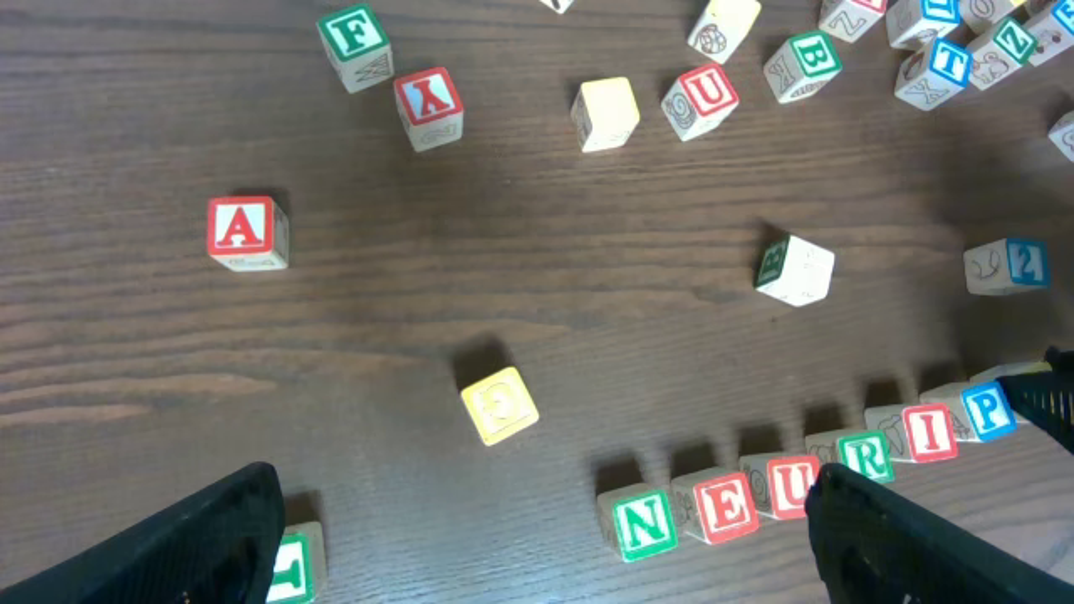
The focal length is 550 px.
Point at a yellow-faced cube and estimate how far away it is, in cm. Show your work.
Location: (500, 408)
Opposite edges: (486, 378), (514, 433)
Span in pixels = sqrt((514 - 486)**2 + (433 - 378)**2) = 62 px
Physical span ~ 3.1 cm
Distance from the camera = focal length * physical span / span in pixels = 550 * 3.1 / 62 = 27.5 cm
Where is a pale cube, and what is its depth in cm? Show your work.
Location: (799, 262)
Opposite edges: (784, 300), (809, 243)
Span in pixels = sqrt((809 - 784)**2 + (300 - 243)**2) = 62 px
Physical span ~ 3.6 cm
Distance from the camera = focal length * physical span / span in pixels = 550 * 3.6 / 62 = 31.9 cm
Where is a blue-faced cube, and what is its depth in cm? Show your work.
Location: (933, 72)
Opposite edges: (915, 52), (950, 98)
Span in pixels = sqrt((950 - 915)**2 + (98 - 52)**2) = 58 px
Physical span ~ 4.0 cm
Distance from the camera = focal length * physical span / span in pixels = 550 * 4.0 / 58 = 37.9 cm
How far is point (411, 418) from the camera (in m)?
0.292
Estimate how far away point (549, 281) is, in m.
0.320
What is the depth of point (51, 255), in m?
0.278
